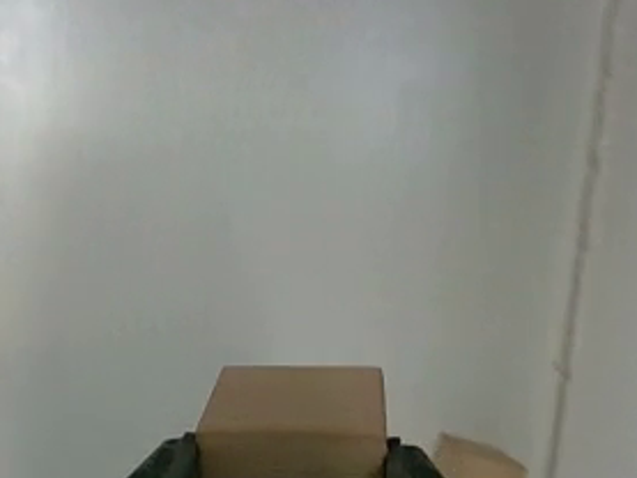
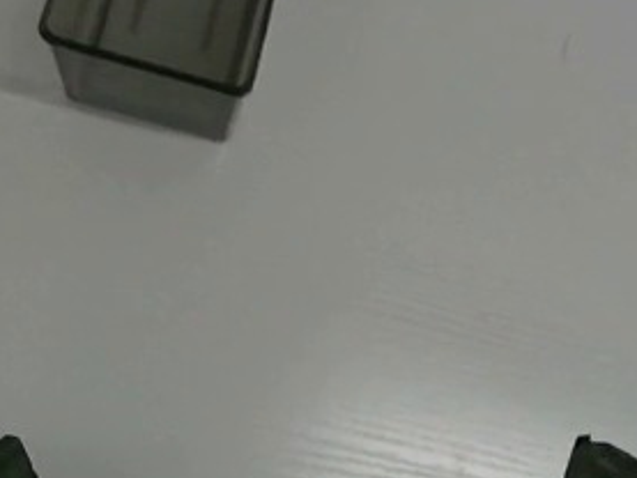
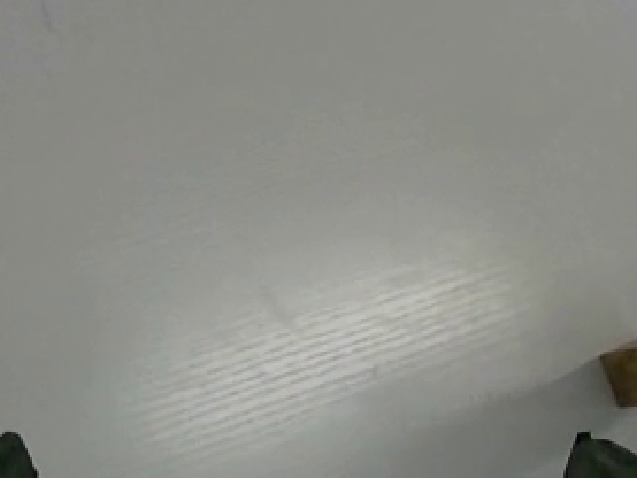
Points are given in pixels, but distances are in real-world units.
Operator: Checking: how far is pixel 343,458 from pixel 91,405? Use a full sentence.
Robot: Pixel 91,405 lies at a distance from pixel 343,458 of about 11.5 centimetres.
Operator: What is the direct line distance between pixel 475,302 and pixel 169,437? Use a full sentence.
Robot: Pixel 475,302 and pixel 169,437 sit about 16.4 centimetres from each other.
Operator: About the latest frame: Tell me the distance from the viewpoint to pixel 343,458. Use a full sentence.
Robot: Relative to the camera, pixel 343,458 sits at a depth of 40.3 centimetres.
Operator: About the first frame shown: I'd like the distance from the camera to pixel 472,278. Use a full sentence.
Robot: The distance from the camera to pixel 472,278 is 38.4 centimetres.
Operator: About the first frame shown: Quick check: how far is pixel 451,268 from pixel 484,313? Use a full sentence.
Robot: The segment joining pixel 451,268 and pixel 484,313 has a length of 2.6 centimetres.
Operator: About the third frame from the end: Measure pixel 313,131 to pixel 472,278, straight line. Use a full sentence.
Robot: Pixel 313,131 and pixel 472,278 sit about 9.2 centimetres from each other.
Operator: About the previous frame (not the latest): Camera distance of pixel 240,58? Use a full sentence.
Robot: The range from the camera to pixel 240,58 is 36.6 centimetres.
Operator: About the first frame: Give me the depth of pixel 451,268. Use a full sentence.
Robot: Pixel 451,268 appears at a camera distance of 38.1 centimetres.
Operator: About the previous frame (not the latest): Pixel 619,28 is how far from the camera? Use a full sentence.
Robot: Measured from the camera, pixel 619,28 is 45.7 centimetres away.
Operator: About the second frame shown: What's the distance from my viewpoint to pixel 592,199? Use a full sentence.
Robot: Seen from the camera, pixel 592,199 lies at a depth of 43.2 centimetres.
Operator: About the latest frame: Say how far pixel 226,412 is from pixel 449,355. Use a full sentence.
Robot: As the crow flies, pixel 226,412 to pixel 449,355 is 11.4 centimetres.
